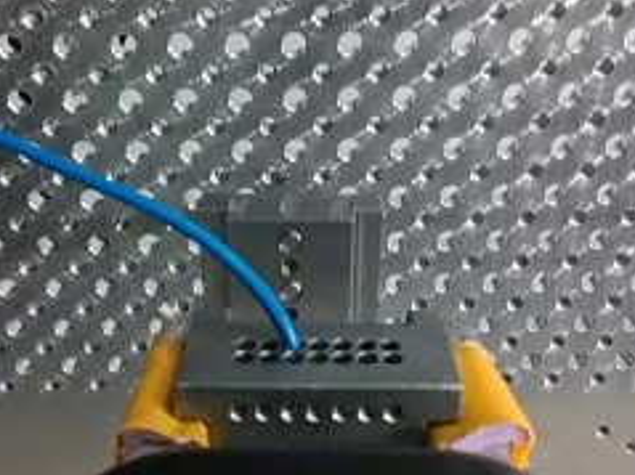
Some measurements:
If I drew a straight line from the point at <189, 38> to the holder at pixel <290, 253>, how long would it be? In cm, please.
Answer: 12.0 cm.
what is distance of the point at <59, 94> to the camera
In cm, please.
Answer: 28.7 cm.
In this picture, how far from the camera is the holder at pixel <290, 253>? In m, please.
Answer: 0.192 m.
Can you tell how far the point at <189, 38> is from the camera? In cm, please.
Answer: 27.9 cm.
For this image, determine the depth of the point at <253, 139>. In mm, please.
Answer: 299 mm.
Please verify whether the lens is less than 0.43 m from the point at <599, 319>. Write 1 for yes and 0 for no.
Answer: 1
